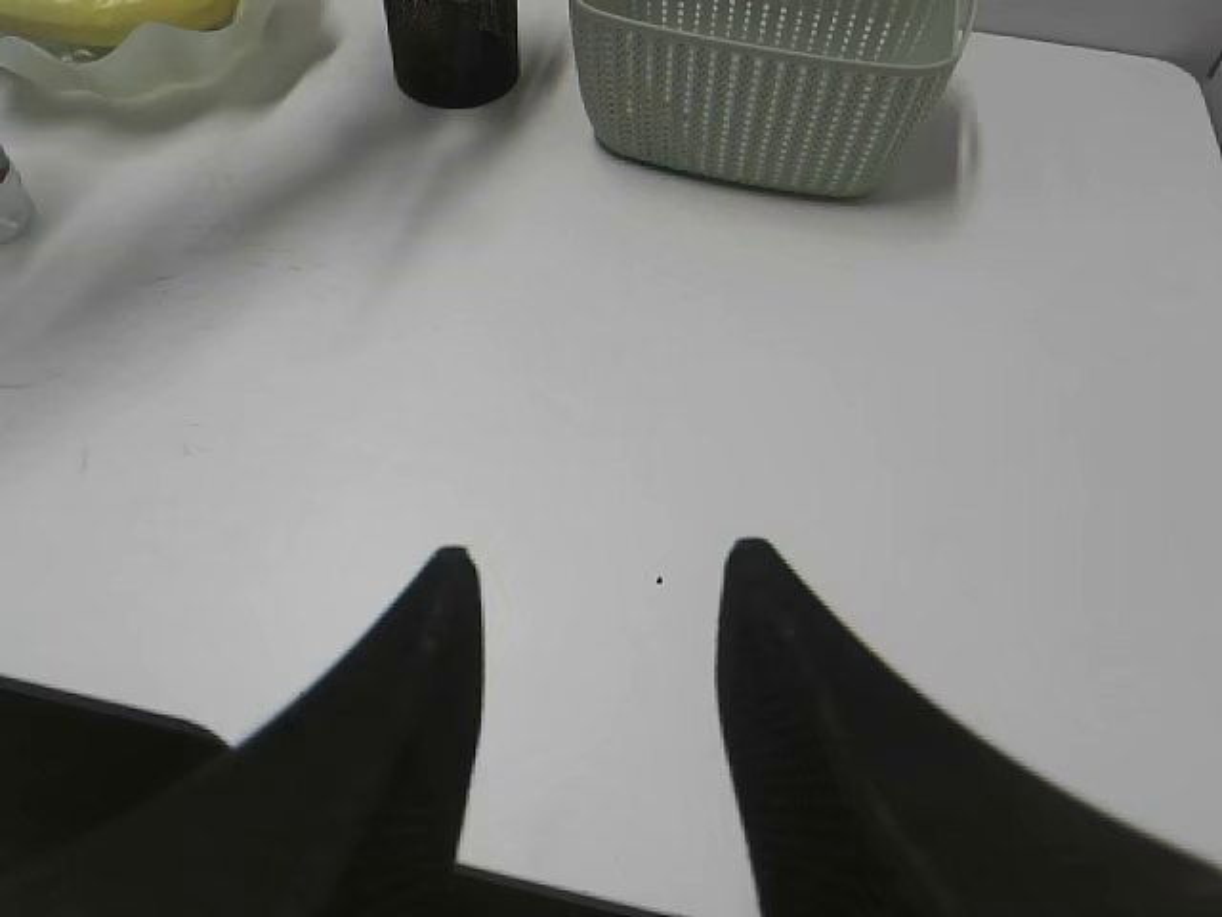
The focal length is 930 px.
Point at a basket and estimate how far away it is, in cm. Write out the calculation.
Location: (799, 96)
Endpoints: (583, 98), (938, 98)
Apparent size = 938 - 583 = 355 px
Actual size: about 18.0 cm
Depth = focal length * actual size / apparent size = 930 * 18.0 / 355 = 47.2 cm
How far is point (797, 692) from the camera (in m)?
0.086
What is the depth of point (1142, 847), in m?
0.062
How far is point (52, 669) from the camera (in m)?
0.338
